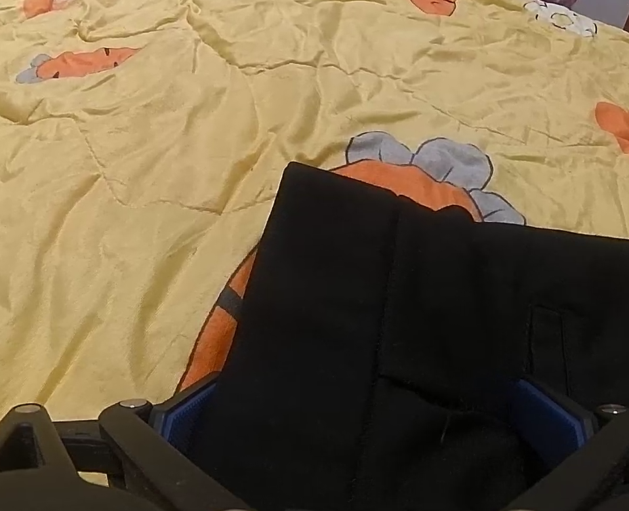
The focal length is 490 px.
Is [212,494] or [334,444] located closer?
[212,494]

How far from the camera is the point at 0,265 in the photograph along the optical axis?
0.174m

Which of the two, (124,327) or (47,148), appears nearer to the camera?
(124,327)

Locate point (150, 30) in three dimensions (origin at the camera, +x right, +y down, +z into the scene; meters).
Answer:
(-0.133, -0.175, 0.342)

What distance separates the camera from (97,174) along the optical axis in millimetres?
218

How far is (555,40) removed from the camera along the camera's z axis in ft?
1.430

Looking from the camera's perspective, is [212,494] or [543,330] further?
[543,330]

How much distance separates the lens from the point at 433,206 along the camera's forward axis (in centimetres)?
21.8

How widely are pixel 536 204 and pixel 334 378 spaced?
0.155 metres

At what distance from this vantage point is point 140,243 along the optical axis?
0.622 feet

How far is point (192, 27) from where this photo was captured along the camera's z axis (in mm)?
346

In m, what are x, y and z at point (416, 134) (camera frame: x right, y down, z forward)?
(0.056, -0.068, 0.262)

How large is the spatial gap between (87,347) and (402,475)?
111mm

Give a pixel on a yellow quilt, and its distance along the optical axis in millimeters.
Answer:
(123, 121), 248 millimeters

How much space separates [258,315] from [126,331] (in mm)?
53

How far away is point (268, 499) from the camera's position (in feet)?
0.363

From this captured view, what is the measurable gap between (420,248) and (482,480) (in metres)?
0.078

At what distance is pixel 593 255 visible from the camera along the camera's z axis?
17.5cm
